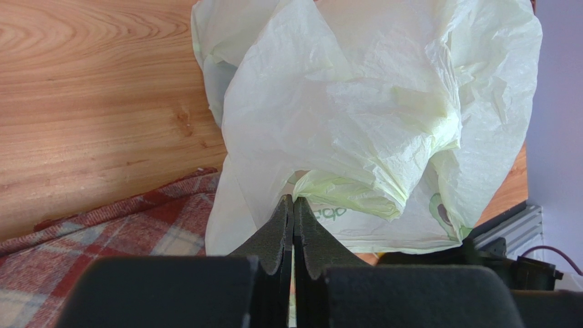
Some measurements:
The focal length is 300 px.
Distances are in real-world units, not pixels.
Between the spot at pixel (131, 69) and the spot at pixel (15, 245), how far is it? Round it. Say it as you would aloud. Seven inches
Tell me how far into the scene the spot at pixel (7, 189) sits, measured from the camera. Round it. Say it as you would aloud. Ten inches
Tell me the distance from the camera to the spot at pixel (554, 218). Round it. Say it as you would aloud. Thirty inches
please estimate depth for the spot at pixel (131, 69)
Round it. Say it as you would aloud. Eleven inches
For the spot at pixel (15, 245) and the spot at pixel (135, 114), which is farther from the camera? The spot at pixel (135, 114)
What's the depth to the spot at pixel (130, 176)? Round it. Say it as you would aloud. Eleven inches
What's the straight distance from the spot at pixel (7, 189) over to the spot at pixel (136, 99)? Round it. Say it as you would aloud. Five inches
